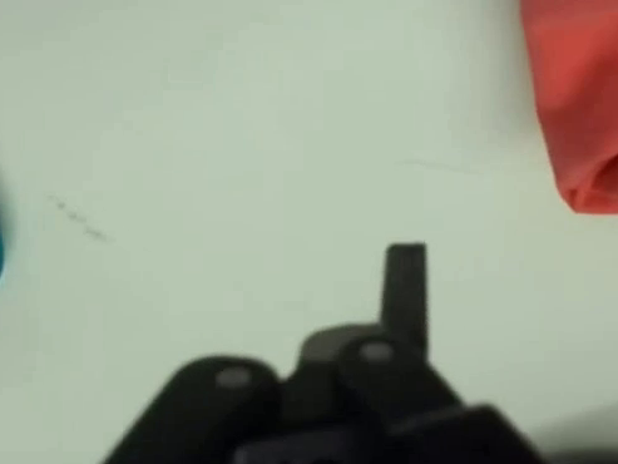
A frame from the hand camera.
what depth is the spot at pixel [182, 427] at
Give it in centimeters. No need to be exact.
Roughly 11 cm.
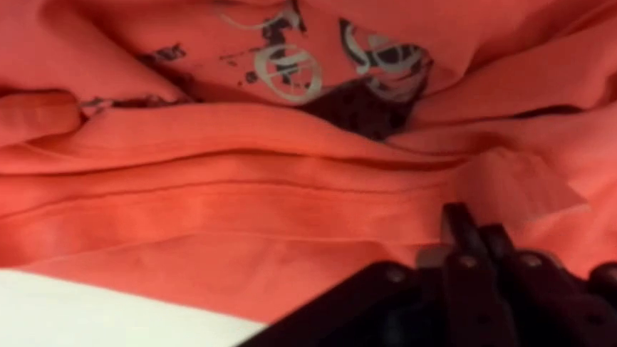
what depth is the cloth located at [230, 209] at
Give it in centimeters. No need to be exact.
Roughly 20 cm.
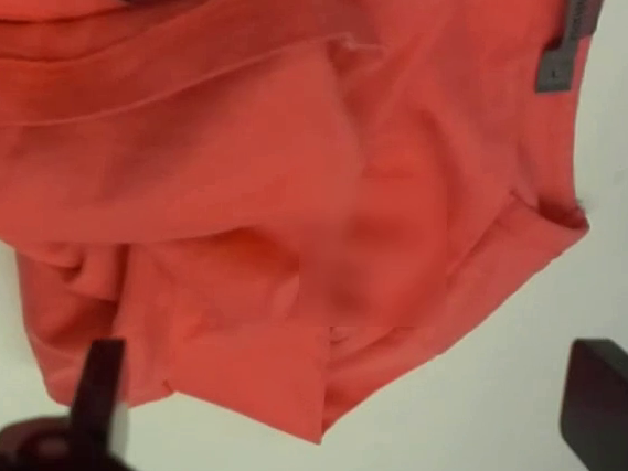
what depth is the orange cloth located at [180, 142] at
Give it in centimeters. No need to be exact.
Roughly 24 cm.
